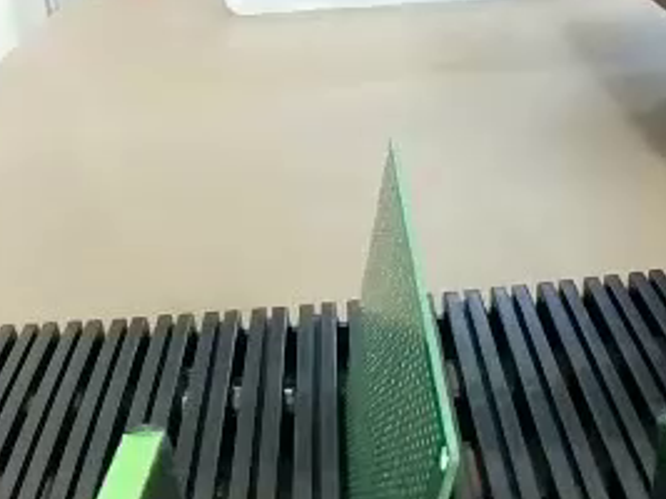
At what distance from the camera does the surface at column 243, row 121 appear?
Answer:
I'd estimate 52.2 centimeters.
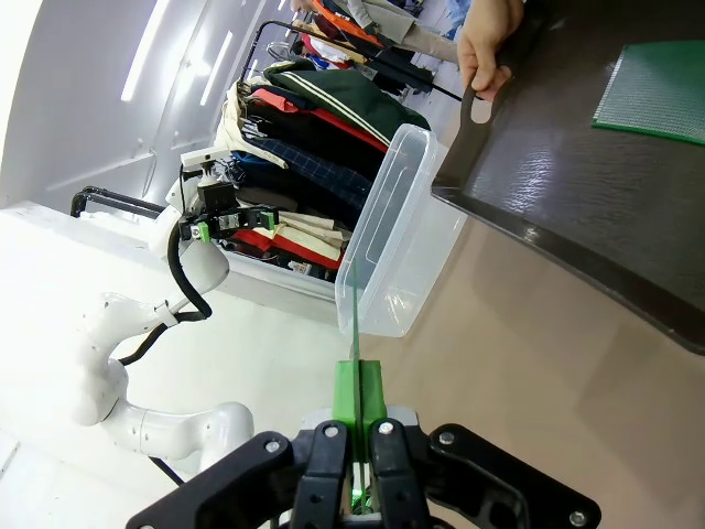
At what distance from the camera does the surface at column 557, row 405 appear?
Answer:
I'd estimate 29.0 centimeters.
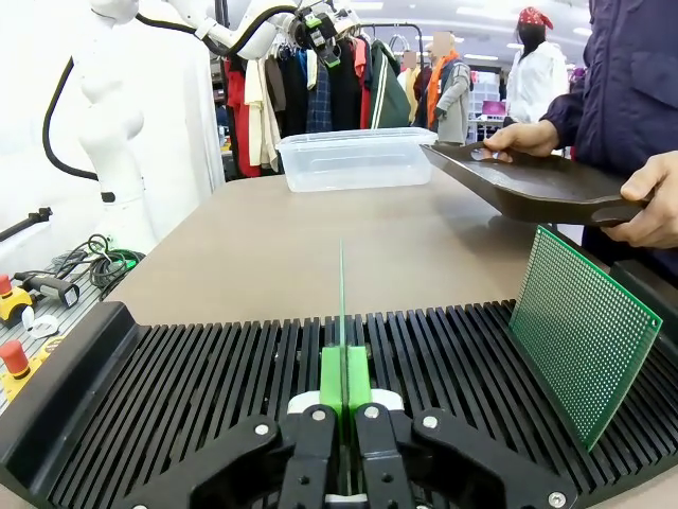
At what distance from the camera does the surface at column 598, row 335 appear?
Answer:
I'd estimate 15.9 centimeters.
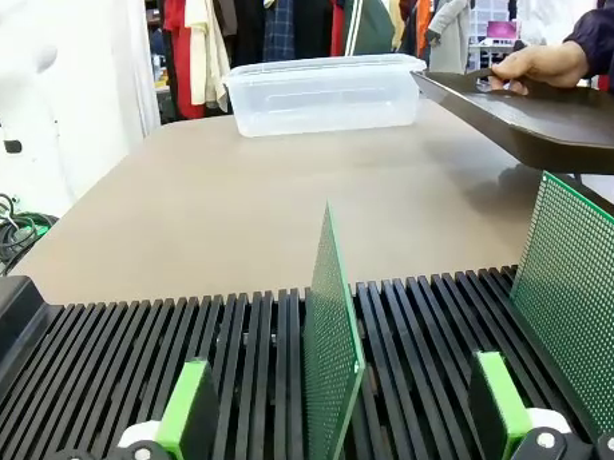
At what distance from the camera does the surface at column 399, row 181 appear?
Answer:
I'd estimate 52.2 centimeters.
